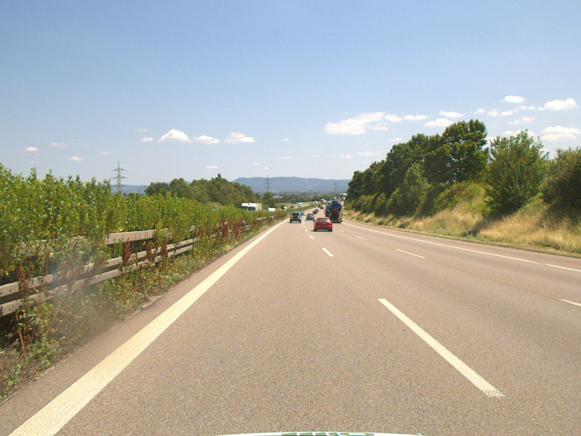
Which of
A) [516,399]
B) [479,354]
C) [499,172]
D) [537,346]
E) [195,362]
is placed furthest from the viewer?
[499,172]

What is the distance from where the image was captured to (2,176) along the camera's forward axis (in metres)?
6.28

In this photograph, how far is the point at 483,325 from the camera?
8.50m

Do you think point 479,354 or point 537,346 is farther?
point 537,346

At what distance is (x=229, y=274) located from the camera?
15290mm

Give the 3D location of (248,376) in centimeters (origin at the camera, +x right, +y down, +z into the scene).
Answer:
(-40, 144, 562)

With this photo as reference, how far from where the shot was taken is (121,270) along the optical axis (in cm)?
1020

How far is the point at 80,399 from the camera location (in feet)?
15.9

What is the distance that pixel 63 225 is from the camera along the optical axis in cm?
836

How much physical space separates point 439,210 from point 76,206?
6704 cm

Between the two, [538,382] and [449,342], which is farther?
[449,342]

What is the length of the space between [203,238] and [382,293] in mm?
8837

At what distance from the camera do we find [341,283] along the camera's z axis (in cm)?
1358

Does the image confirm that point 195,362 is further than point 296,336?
No

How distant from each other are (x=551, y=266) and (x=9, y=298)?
1749 centimetres

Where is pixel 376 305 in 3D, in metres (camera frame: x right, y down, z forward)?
(1.49, 1.45, 10.16)

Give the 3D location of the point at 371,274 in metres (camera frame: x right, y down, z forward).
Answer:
(2.19, 1.44, 15.88)

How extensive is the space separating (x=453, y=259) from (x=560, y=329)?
13855 mm

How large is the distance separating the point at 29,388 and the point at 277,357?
245 cm

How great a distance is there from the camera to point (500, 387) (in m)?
5.33

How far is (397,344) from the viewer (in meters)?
7.07

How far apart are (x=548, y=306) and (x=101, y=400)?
27.2 feet

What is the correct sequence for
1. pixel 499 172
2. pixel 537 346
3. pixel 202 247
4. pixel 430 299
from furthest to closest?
1. pixel 499 172
2. pixel 202 247
3. pixel 430 299
4. pixel 537 346
